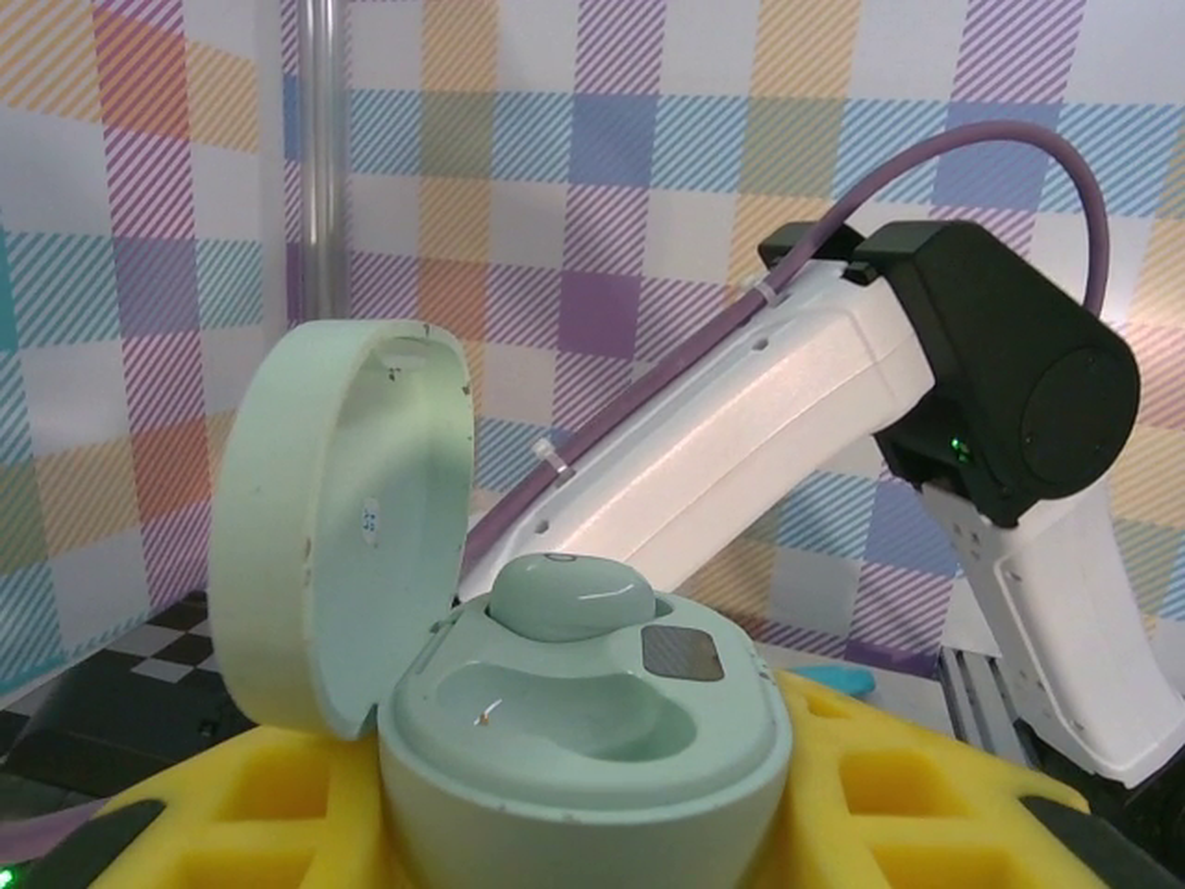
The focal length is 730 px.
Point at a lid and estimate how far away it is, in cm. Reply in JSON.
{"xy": [347, 462], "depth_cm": 7.5}
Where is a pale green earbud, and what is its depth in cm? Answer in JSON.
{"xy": [548, 597], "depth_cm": 8.1}
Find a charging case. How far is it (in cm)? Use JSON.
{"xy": [343, 628], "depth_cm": 7.0}
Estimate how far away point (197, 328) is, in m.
0.720
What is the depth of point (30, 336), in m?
0.566
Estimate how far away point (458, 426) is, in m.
0.099
